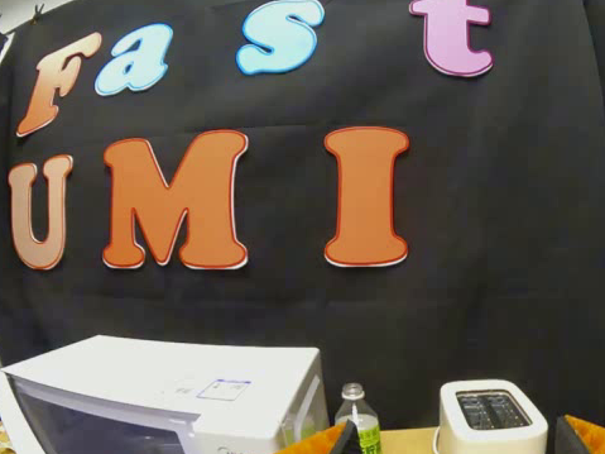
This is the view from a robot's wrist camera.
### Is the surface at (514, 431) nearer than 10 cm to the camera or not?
no

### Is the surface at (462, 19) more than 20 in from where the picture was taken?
yes

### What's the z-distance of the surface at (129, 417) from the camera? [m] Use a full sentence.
Relative to the camera, the surface at (129, 417) sits at a depth of 0.334 m.

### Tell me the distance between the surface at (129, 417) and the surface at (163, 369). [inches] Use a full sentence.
A string stretched from the surface at (129, 417) to the surface at (163, 369) would measure 4.6 in.

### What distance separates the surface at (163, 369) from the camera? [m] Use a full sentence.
The z-distance from the camera to the surface at (163, 369) is 0.449 m.

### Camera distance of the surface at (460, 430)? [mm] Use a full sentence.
The z-distance from the camera to the surface at (460, 430) is 367 mm.

